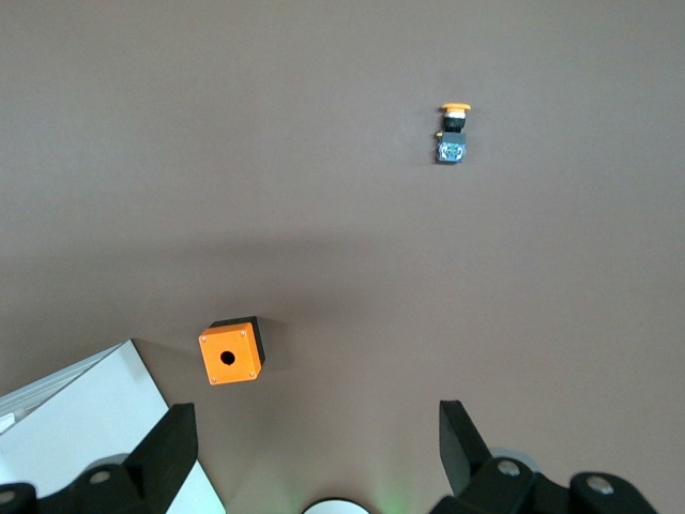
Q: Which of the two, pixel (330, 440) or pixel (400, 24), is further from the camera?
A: Pixel (330, 440).
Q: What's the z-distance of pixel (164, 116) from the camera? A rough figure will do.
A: 59 cm.
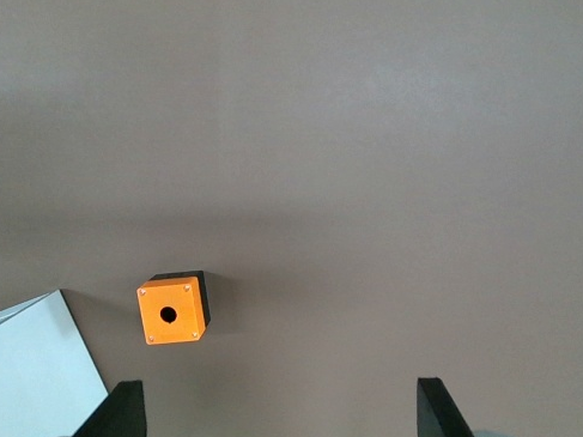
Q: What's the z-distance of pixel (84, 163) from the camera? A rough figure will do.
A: 64 cm.
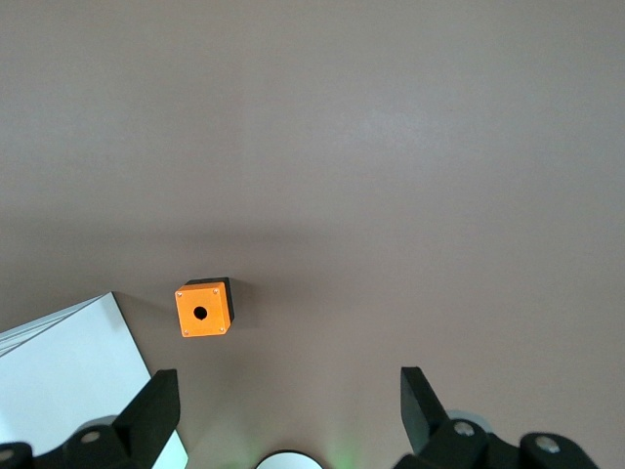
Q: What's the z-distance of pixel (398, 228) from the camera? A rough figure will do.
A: 62 cm.
